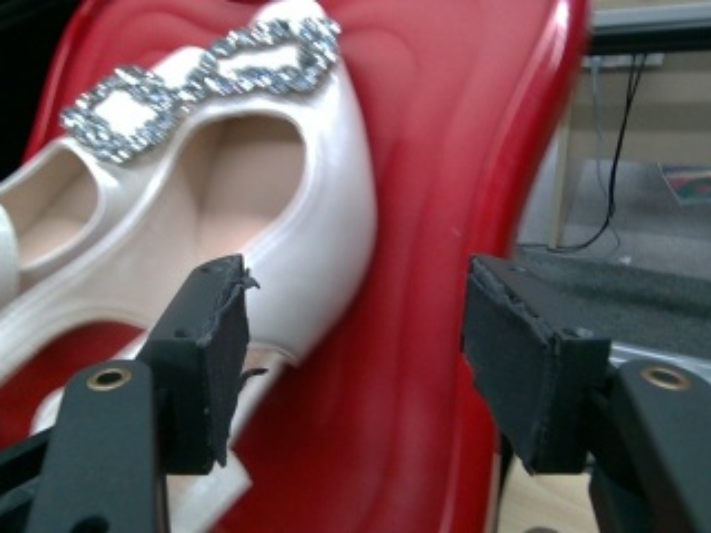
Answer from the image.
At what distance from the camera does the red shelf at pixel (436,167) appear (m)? 0.175 meters
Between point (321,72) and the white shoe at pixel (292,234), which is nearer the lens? the white shoe at pixel (292,234)
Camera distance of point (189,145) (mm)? 182 millimeters
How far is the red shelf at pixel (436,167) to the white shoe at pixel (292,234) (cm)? 6.3 centimeters
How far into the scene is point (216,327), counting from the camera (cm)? 7.4 centimeters
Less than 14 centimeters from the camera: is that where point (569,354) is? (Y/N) Y
